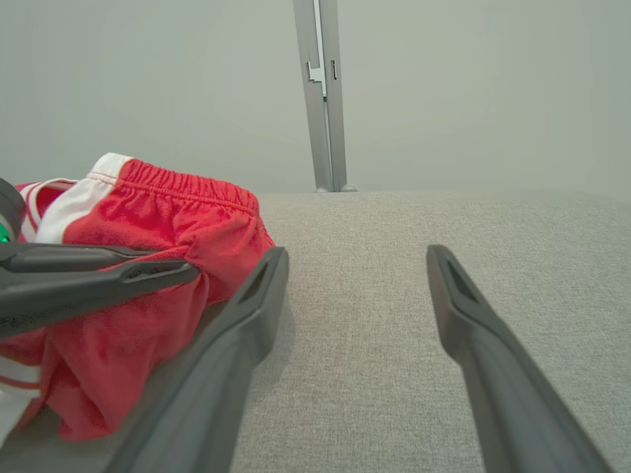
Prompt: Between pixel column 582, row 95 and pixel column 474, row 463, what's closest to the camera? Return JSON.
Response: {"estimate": "pixel column 474, row 463"}

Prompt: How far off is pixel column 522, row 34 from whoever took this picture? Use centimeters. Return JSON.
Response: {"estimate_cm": 54.0}

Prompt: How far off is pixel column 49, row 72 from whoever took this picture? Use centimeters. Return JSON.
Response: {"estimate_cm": 66.9}

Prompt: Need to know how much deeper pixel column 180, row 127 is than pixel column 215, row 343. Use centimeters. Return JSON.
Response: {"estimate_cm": 62.1}

